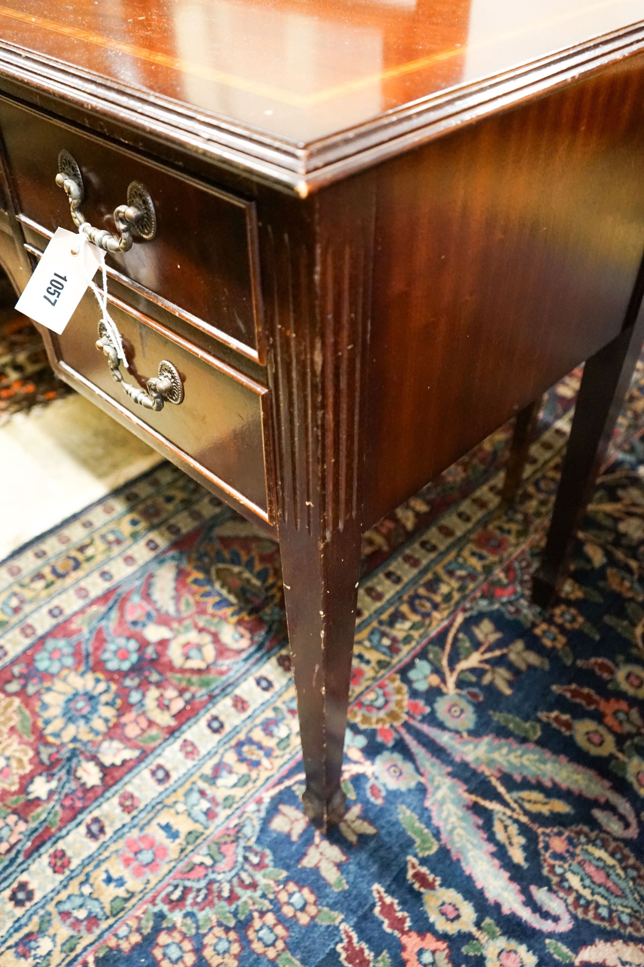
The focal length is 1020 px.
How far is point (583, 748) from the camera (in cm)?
130.4
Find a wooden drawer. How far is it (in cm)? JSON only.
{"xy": [202, 410], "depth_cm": 92.1}
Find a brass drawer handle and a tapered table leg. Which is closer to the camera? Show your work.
Brass drawer handle: pixel (123, 214), depth: about 82.2 cm
Tapered table leg: pixel (321, 656), depth: about 97.5 cm
Compare the depths: 82.2 < 97.5
Answer: brass drawer handle
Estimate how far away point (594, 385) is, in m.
1.215
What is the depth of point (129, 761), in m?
1.295
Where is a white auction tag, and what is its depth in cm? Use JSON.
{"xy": [60, 279], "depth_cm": 94.6}
